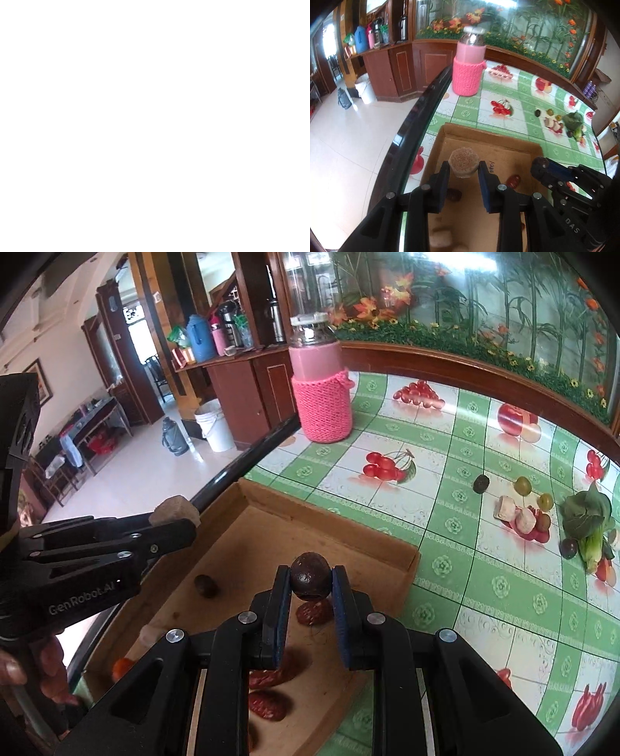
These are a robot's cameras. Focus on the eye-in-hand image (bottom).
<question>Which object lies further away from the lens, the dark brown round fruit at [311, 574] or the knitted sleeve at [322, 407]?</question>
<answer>knitted sleeve</answer>
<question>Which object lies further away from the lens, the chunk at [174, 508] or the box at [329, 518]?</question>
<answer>box</answer>
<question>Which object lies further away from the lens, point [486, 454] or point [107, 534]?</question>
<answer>point [486, 454]</answer>
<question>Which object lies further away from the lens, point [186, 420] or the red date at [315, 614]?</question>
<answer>point [186, 420]</answer>
